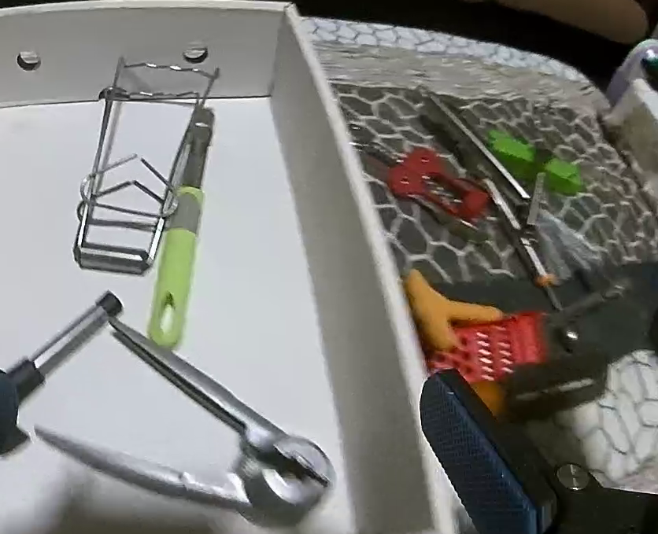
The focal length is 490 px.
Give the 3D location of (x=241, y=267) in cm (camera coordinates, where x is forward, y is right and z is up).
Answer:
(33.4, -6.1, 0.0)

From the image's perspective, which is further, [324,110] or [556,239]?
[556,239]

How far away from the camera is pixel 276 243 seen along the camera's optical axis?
35.3 centimetres

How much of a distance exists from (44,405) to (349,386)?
181mm

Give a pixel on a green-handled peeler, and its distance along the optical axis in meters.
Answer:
(177,268), 0.305 meters

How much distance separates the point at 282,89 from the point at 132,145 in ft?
0.45

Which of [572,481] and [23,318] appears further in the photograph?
[23,318]

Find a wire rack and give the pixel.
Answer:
(134, 166)

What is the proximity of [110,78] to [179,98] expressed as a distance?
66 mm

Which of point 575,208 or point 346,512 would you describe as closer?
point 346,512

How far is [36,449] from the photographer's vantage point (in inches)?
8.98

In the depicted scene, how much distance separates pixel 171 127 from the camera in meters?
0.39

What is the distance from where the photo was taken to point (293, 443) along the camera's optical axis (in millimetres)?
228

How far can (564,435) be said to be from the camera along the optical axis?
0.33 meters

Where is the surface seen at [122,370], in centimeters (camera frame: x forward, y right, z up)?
(27.2, -12.3, -6.5)

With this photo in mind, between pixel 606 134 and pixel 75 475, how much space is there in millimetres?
698

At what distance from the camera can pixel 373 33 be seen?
571 millimetres

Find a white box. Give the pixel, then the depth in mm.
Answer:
[316,136], 324 mm

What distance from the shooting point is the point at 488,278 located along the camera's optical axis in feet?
1.28

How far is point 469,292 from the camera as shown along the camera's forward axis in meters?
0.38
